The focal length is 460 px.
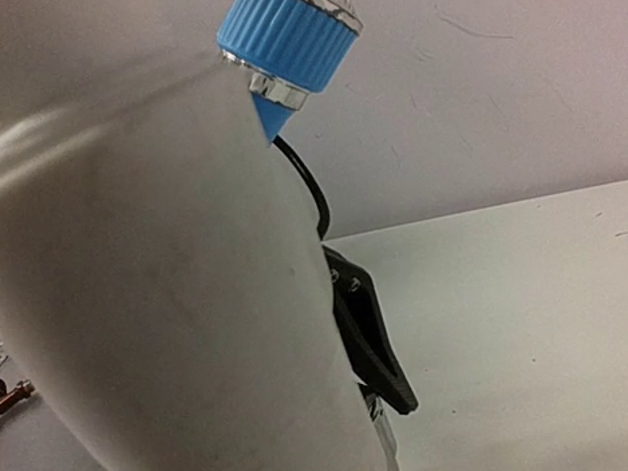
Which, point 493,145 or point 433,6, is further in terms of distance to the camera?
point 493,145

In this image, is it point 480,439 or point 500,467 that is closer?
point 500,467

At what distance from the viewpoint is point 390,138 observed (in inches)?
26.91

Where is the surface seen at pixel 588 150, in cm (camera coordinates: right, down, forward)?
(43.9, -14.4, 64.6)

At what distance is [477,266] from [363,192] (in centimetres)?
23.6

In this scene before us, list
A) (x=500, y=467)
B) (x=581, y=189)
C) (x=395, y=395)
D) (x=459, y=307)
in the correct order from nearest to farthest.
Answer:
(x=395, y=395) → (x=500, y=467) → (x=459, y=307) → (x=581, y=189)

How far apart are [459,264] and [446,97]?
251 mm

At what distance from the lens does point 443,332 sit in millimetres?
474

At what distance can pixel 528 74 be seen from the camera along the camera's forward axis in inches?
23.95

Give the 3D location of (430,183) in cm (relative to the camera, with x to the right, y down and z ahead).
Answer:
(18.2, -8.2, 70.8)

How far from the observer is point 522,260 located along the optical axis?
542 mm

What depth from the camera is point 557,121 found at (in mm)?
634

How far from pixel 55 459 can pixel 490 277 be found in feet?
1.904

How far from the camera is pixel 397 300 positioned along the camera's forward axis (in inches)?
21.86

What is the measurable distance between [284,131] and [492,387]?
48.0 centimetres

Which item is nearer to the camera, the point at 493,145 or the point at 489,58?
the point at 489,58

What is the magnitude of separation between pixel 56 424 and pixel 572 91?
879 millimetres

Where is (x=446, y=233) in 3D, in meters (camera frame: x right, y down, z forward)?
(0.194, -0.004, 0.658)

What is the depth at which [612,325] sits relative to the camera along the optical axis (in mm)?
394

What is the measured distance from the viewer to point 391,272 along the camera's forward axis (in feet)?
2.010

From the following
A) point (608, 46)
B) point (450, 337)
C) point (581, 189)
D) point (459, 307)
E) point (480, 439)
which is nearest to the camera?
point (480, 439)

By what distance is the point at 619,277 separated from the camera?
17.74 inches

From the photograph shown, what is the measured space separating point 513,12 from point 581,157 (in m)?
0.256
